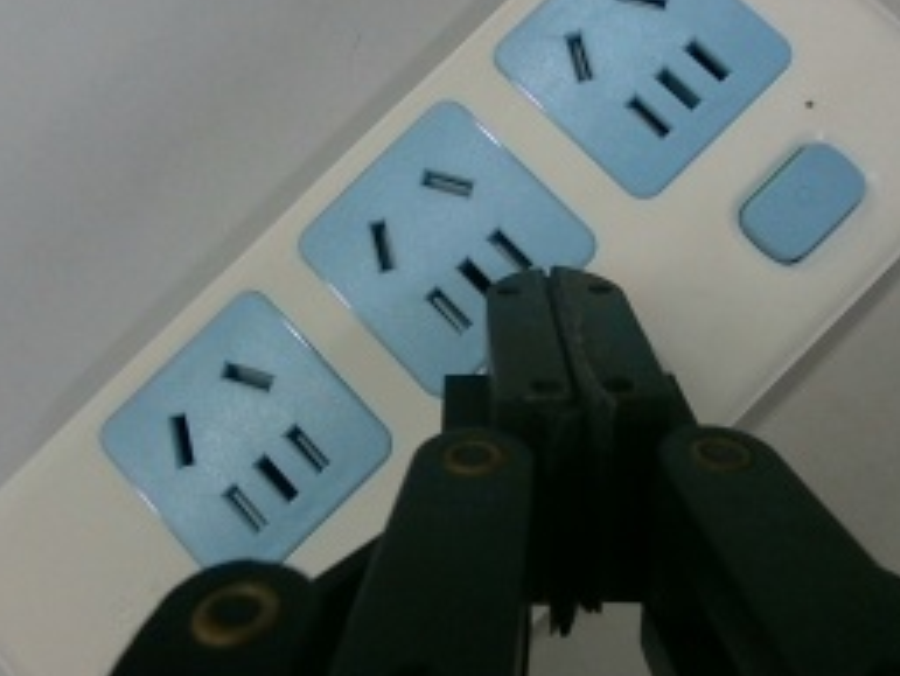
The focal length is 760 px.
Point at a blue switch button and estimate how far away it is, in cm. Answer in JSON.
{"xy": [810, 197], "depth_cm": 11.2}
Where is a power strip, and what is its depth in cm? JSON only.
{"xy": [691, 131], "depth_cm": 11.6}
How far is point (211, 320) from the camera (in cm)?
11.9
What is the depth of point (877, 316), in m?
0.138
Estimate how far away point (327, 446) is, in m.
0.114
